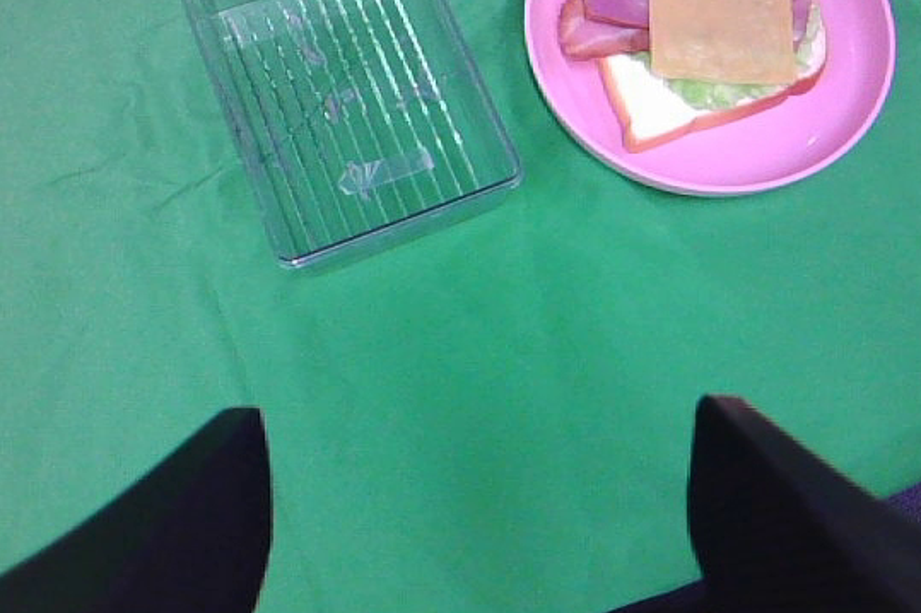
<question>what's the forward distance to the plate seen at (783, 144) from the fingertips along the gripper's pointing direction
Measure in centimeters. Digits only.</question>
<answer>37.2</answer>
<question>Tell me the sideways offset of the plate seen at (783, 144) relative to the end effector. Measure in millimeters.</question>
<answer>183 right</answer>
